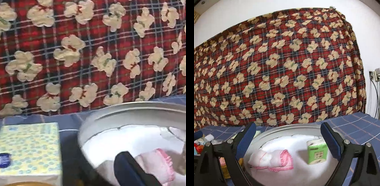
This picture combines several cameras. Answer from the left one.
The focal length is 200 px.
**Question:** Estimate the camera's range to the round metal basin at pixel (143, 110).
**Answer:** 38.2 centimeters

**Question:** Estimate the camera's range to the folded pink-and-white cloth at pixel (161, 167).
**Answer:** 20.7 centimeters

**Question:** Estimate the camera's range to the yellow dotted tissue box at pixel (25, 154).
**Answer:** 21.4 centimeters

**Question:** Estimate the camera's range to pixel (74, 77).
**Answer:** 47.1 centimeters

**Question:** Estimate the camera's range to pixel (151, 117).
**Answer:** 38.5 centimeters

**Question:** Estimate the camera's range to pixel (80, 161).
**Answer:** 20.7 centimeters

